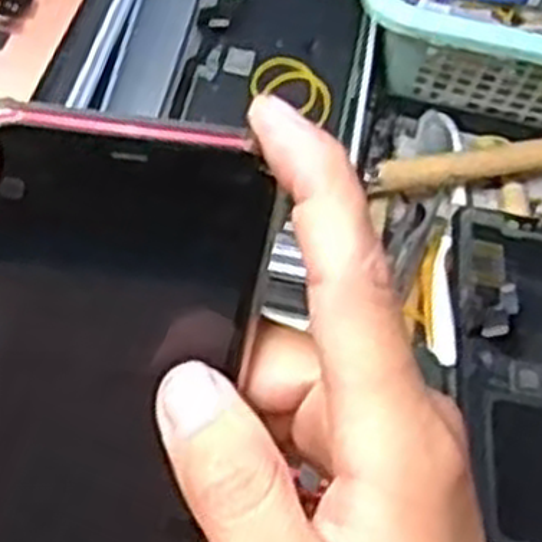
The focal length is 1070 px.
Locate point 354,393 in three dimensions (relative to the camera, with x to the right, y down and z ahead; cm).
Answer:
(1.8, 2.7, 24.7)

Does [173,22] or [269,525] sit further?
[173,22]

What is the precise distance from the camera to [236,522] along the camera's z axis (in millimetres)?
242

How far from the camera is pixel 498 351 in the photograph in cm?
39.0

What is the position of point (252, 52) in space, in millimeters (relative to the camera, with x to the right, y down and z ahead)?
(-7, -89, 434)

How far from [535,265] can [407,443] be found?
18.4cm

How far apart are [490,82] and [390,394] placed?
0.764 ft

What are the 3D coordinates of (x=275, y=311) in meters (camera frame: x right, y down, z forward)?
(0.001, 0.010, 0.276)

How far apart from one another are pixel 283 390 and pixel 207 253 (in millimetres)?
42

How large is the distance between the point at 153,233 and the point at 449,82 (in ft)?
0.743

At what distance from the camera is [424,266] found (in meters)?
0.413

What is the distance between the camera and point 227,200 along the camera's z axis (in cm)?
25.5

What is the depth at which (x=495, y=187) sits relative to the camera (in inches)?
17.86

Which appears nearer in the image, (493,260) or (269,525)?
(269,525)

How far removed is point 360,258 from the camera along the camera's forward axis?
0.243 meters

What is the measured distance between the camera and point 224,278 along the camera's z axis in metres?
0.266

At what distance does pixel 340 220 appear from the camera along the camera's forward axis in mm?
243

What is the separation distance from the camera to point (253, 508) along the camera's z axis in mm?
242

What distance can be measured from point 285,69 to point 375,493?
0.226m
